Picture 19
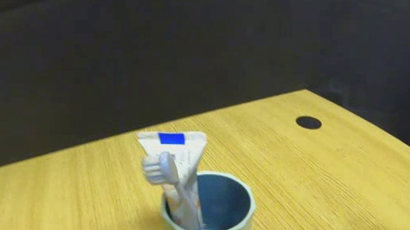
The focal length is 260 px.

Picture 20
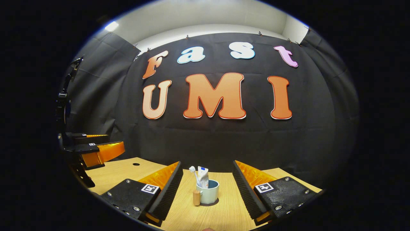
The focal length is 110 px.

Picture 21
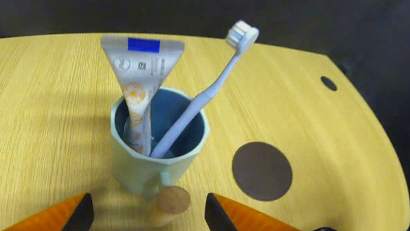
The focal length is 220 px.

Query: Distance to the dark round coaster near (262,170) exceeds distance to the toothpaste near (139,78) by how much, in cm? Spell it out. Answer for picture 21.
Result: Seventeen centimetres
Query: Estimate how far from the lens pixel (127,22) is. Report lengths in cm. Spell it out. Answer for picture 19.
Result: Thirty-one centimetres
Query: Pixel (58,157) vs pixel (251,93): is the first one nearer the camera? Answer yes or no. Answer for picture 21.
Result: Yes
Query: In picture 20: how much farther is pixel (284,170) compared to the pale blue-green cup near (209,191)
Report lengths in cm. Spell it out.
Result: Eighteen centimetres
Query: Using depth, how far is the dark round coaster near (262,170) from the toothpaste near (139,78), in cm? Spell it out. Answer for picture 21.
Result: Twenty-five centimetres
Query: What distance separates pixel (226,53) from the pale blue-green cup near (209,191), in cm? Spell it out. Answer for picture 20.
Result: Eighty-eight centimetres
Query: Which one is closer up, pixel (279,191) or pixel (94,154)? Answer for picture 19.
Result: Pixel (279,191)
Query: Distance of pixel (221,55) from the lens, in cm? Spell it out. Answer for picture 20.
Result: Sixty centimetres
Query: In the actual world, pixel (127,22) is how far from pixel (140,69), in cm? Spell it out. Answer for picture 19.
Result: Eight centimetres
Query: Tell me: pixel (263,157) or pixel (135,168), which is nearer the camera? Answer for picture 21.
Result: Pixel (135,168)
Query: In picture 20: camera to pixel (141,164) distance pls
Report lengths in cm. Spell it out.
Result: Fifty-six centimetres
